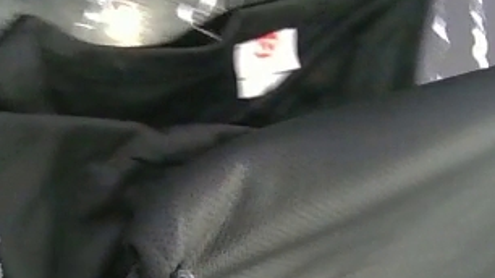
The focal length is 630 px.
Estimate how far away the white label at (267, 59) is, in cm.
26.3
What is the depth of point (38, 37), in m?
0.206
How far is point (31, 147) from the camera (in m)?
0.211
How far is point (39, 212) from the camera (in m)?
0.215
